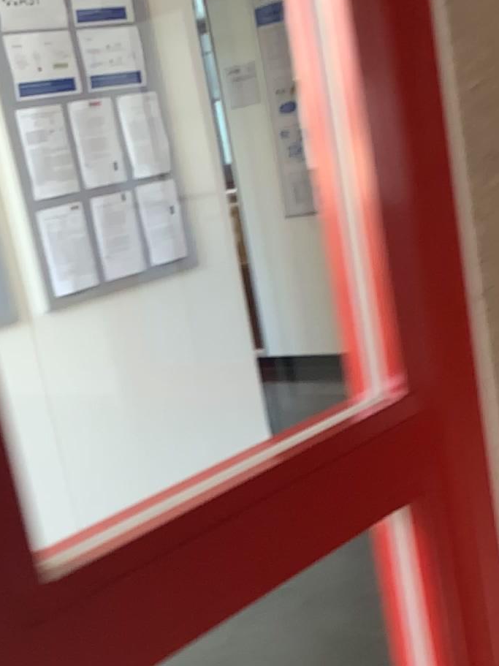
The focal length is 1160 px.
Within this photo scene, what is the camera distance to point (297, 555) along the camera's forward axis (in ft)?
2.80

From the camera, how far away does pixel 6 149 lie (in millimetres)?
3942

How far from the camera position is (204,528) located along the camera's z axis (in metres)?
0.79

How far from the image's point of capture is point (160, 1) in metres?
4.59

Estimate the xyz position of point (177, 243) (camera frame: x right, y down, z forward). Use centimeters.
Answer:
(-29, -35, 465)

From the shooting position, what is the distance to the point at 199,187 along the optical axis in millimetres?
4766

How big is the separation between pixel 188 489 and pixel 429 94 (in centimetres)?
43

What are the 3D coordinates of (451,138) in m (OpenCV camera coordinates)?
(0.18, -0.17, 1.06)

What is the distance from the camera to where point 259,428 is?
196 inches

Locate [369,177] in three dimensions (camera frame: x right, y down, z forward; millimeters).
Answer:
(97, -126, 966)

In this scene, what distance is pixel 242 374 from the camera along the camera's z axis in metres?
5.00

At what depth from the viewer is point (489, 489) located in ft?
3.59

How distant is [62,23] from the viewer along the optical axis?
4.17 meters
